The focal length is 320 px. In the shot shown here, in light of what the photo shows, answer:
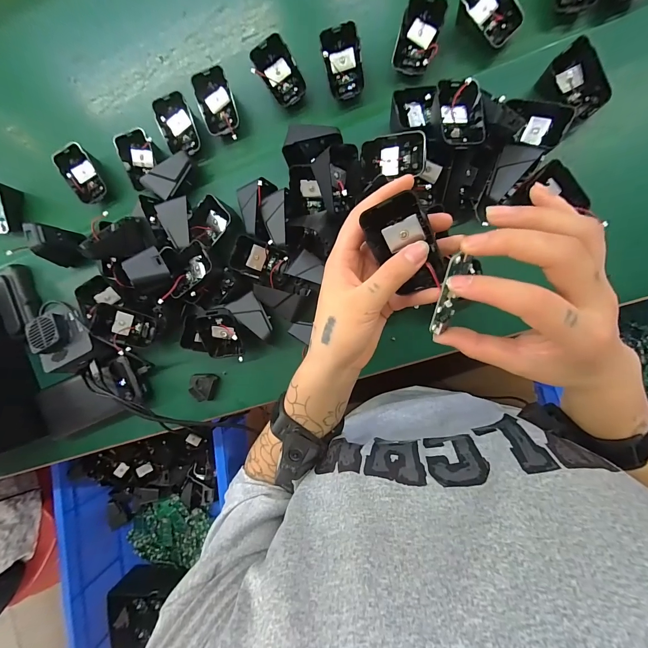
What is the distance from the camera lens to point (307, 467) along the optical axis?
0.910 feet

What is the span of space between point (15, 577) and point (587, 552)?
1108 mm

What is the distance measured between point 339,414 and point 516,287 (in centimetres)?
18.7

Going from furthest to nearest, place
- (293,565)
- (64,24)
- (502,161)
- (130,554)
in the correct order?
(130,554) > (64,24) > (502,161) > (293,565)

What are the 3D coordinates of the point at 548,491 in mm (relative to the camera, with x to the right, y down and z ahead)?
(137, 103, 198)

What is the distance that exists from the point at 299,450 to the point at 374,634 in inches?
5.17

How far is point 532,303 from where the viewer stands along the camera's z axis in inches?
6.91

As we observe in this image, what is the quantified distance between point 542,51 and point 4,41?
0.853 meters

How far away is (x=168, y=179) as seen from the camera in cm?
39.8

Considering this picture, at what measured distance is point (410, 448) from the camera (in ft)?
0.866

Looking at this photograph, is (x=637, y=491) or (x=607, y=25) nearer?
(x=637, y=491)

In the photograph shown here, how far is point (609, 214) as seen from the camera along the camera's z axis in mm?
400

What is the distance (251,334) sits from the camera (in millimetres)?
384

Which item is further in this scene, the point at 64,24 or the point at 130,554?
the point at 130,554

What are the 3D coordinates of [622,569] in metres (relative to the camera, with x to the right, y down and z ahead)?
(0.144, 0.118, 0.157)

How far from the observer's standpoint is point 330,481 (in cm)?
24.7

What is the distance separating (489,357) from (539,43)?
1.292 ft

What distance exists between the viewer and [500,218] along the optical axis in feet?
0.609

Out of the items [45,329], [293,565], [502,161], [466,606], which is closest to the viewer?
[466,606]

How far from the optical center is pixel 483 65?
1.272 feet

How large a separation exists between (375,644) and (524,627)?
65mm

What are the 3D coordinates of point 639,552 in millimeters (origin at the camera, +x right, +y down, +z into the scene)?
(159, 116, 164)

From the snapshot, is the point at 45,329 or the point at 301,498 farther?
the point at 45,329
